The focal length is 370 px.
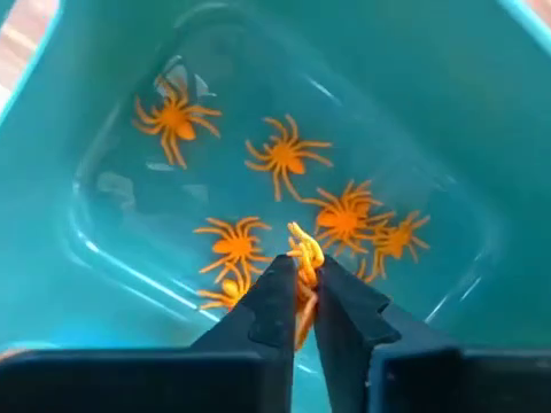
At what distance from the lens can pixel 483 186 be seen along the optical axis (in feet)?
0.513

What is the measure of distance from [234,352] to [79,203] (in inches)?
5.23

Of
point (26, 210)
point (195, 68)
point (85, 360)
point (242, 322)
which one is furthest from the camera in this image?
point (195, 68)

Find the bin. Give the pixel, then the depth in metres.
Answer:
[288,152], 0.151 metres

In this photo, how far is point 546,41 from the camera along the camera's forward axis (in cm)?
7.9

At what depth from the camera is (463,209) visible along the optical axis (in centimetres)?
16.7

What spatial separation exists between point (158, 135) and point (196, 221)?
0.038 meters

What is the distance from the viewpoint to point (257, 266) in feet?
0.533

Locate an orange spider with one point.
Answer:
(302,246)

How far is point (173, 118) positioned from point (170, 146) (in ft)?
0.035

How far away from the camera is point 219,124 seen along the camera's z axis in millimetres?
145

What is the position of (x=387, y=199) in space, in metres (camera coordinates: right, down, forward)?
(0.049, -0.003, 0.162)

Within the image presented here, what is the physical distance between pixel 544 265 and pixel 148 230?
164mm

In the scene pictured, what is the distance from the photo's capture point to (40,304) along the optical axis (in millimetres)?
117

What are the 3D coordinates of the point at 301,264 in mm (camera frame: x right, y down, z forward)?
(7, 16, 103)

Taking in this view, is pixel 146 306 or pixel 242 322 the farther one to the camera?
pixel 146 306

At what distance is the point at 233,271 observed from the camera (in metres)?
0.161

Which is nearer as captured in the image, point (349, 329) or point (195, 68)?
point (349, 329)

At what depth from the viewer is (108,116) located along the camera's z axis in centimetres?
13.8
